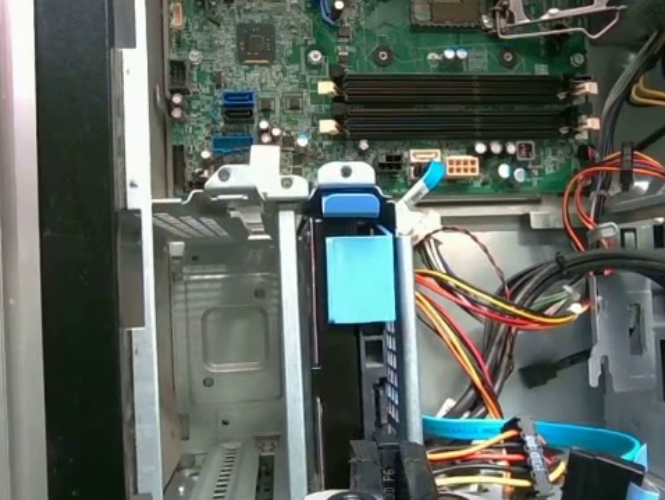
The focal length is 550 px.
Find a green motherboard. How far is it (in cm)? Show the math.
Location: (395, 3)
Edges: (169, 55), (585, 55)
Size in pixels = 585 - 169 = 416 px
Physical size ≈ 24.1 cm
Distance = focal length · physical size / size in pixels = 550 · 24.1 / 416 = 31.9 cm
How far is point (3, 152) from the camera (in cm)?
30.4
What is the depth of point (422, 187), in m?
0.264
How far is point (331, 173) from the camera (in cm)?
16.4
